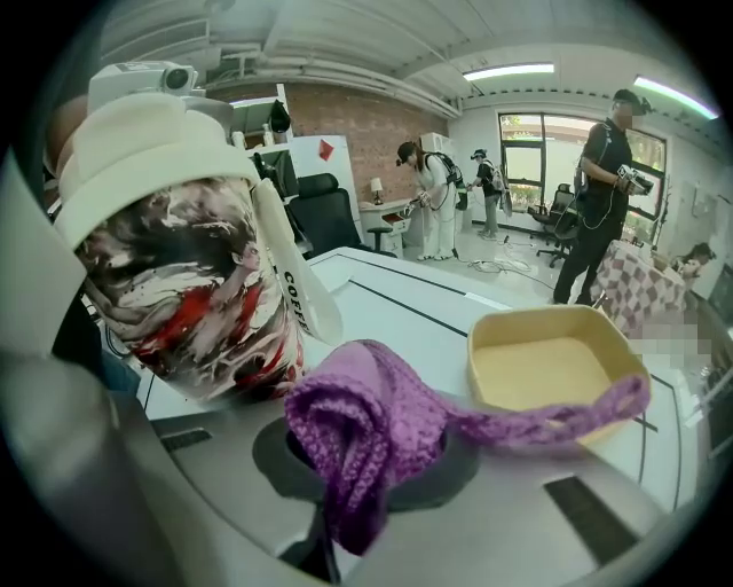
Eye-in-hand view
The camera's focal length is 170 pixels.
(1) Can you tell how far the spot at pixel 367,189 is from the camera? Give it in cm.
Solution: 244.9 cm or so.
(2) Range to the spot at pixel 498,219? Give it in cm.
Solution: It's 324.3 cm away.
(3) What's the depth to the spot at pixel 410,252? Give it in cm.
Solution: 271.2 cm from the camera.
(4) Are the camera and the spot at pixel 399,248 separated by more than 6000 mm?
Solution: nope
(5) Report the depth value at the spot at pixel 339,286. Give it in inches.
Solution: Around 13.3 in.
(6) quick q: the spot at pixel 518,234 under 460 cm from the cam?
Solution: yep
